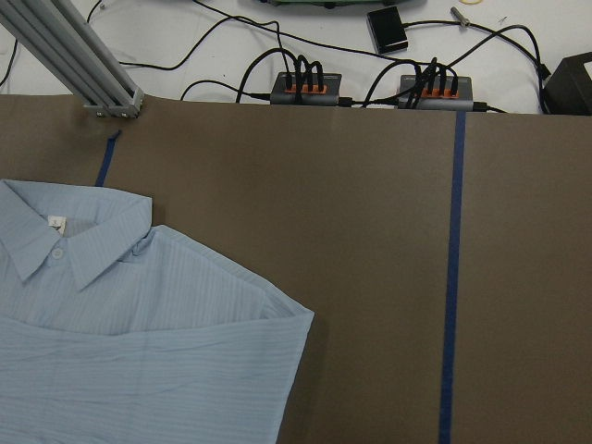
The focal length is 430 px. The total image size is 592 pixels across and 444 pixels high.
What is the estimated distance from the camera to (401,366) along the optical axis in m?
0.391

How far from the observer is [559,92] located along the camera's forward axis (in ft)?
1.731

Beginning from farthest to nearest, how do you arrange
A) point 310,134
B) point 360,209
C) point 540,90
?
1. point 540,90
2. point 310,134
3. point 360,209

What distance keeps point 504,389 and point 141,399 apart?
334mm

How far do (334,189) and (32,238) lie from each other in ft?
1.134

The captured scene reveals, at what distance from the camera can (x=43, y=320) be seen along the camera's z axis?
1.482 feet

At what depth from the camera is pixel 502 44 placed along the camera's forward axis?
603mm

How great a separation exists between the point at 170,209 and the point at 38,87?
1.366 ft

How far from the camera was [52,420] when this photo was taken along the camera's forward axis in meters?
0.412

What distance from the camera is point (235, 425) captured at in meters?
0.392

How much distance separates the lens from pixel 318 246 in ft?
1.442

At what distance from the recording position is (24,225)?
49.1 cm

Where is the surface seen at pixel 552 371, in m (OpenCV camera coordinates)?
(0.223, 0.132, 0.372)

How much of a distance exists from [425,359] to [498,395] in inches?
2.62

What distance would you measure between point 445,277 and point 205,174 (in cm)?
27.9

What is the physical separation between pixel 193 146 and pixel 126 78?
104mm

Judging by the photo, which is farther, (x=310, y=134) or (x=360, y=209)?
(x=310, y=134)

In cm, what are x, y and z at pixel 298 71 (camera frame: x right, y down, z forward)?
(0.2, -19.8, 56.9)

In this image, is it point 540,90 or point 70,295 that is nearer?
point 70,295

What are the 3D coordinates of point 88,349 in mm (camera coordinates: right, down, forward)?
(-211, 130, 433)

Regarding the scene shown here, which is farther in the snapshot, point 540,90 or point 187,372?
point 540,90

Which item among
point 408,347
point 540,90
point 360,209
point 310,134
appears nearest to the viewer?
point 408,347

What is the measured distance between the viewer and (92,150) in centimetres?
51.7
